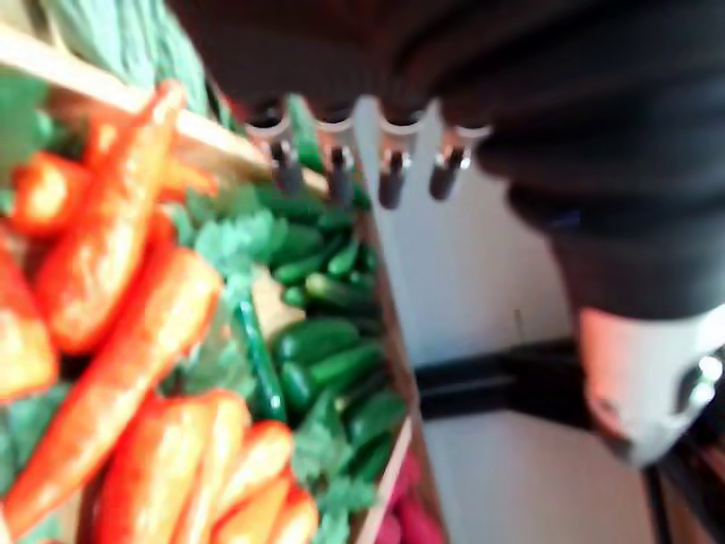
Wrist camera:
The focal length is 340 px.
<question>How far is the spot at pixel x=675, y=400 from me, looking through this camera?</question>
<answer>I'd say 145 mm.</answer>
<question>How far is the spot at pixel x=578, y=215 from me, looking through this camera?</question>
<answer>I'd say 90 mm.</answer>
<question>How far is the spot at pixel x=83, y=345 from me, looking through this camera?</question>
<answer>I'd say 150 mm.</answer>
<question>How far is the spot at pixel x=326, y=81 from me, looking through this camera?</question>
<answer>I'd say 75 mm.</answer>
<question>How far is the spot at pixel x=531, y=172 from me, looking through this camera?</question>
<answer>I'd say 73 mm.</answer>
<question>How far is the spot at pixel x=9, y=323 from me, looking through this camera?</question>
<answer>I'd say 120 mm.</answer>
